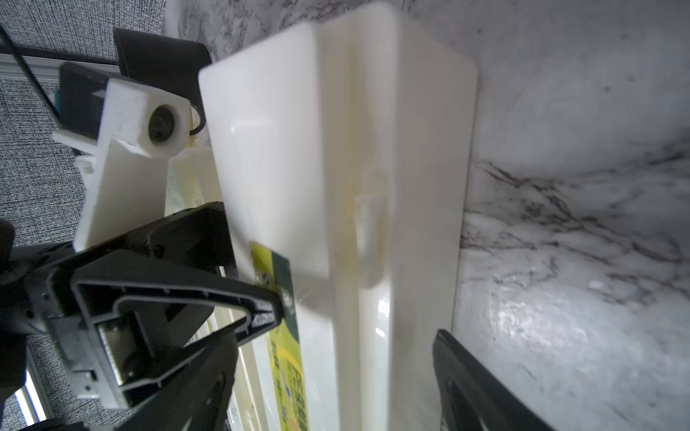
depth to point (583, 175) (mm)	95
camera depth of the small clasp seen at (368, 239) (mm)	82
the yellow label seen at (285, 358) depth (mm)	121
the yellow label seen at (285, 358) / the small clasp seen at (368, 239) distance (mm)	81
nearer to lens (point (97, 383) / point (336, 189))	point (336, 189)
